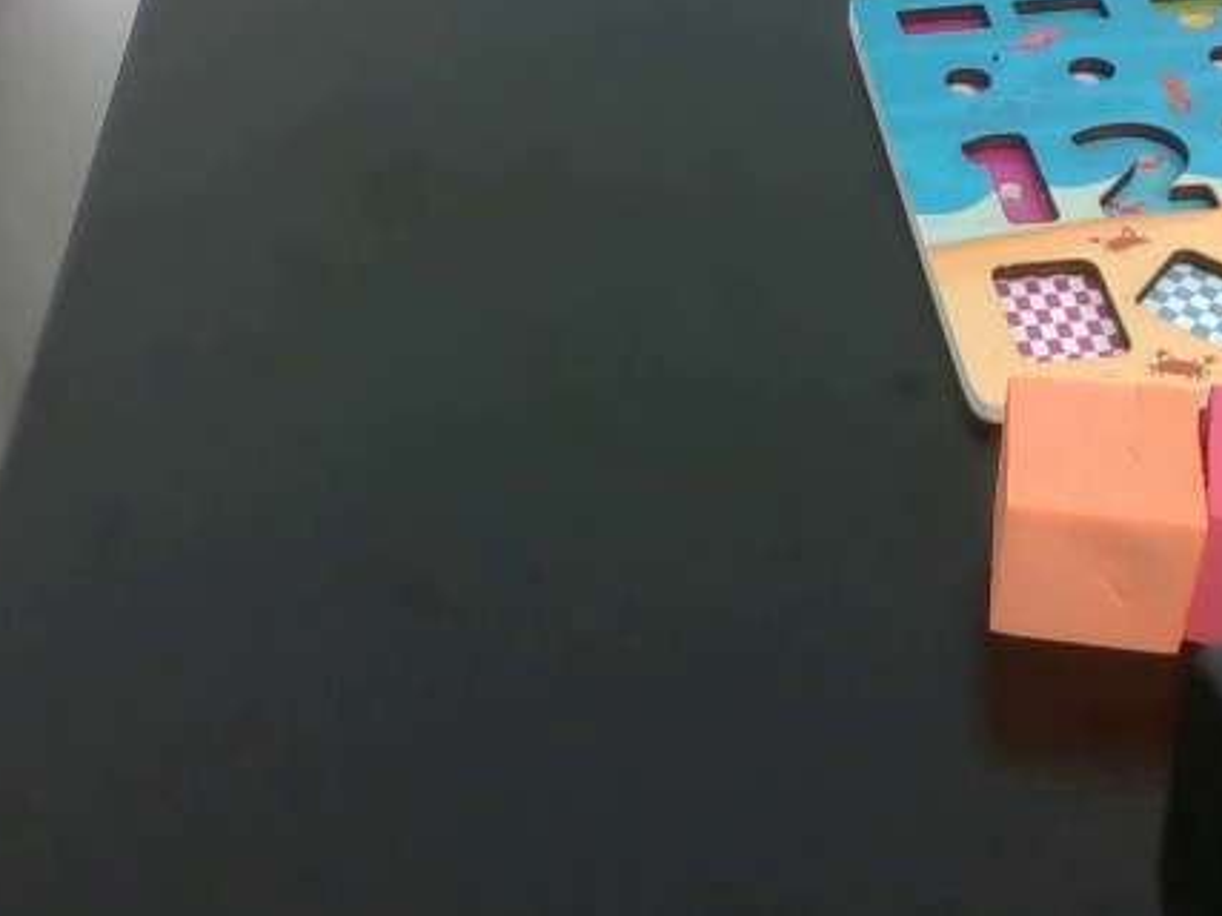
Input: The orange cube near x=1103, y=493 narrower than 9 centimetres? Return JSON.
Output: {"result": true}
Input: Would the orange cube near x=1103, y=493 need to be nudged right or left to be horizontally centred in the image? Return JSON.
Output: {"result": "left"}
